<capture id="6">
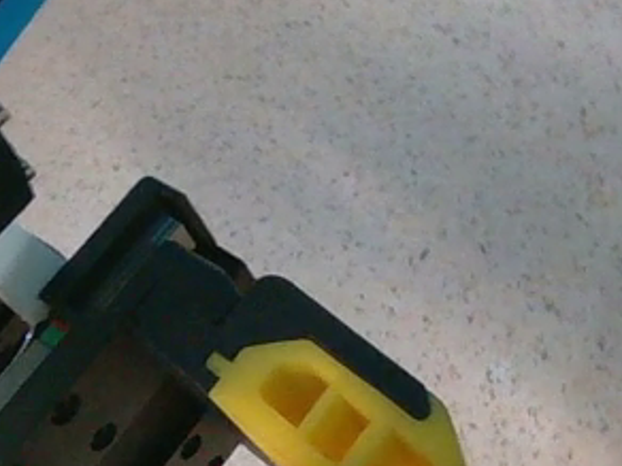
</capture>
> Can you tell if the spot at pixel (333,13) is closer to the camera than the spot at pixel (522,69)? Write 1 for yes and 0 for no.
0
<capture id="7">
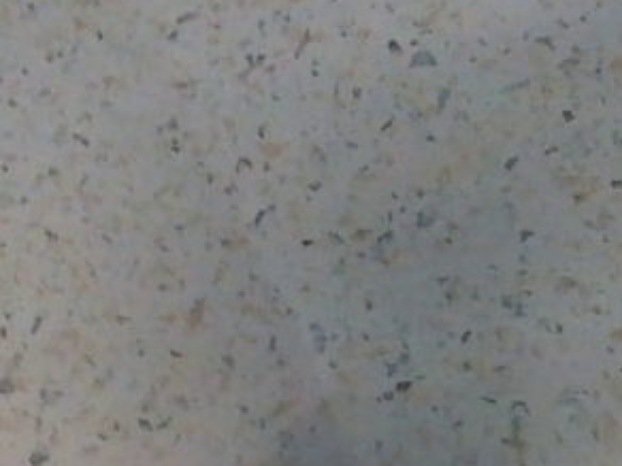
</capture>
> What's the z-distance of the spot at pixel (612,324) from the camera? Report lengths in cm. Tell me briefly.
The camera is 15.4 cm from the spot at pixel (612,324).
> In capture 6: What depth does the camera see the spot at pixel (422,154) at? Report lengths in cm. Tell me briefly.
I'd estimate 38.6 cm.
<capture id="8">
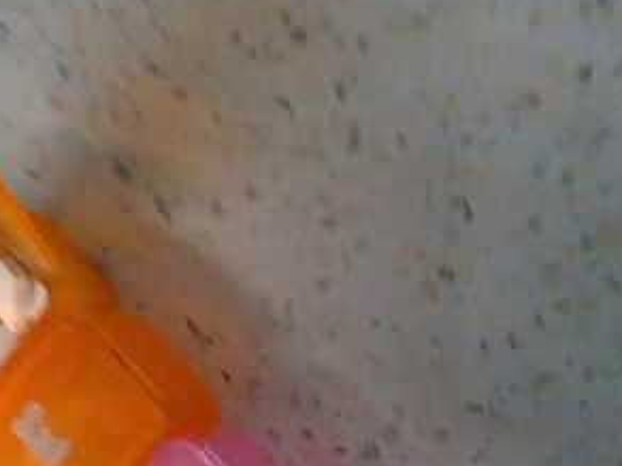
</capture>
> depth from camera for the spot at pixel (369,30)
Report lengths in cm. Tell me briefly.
That's 14.3 cm.
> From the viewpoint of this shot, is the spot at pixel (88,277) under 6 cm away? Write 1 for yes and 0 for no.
0
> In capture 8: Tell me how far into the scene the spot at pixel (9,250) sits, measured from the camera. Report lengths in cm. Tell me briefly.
The depth is 15.1 cm.
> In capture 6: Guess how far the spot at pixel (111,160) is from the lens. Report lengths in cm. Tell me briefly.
Close to 51.0 cm.
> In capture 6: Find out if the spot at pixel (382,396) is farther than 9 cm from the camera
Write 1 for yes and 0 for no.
1
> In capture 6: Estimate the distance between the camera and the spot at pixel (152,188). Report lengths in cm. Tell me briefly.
Estimated at 17.0 cm.
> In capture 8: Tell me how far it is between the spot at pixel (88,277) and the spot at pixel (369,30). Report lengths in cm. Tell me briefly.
6.5 cm or so.
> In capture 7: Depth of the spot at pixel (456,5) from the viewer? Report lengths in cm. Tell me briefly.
The camera is 18.3 cm from the spot at pixel (456,5).
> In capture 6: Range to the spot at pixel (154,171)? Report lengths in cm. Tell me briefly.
48.4 cm or so.
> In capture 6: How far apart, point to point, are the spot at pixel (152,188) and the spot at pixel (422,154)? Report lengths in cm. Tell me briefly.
~23.3 cm
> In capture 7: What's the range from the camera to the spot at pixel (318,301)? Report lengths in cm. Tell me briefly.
Around 16.5 cm.
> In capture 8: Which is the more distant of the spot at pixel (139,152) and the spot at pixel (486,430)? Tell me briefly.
My answer is the spot at pixel (139,152).
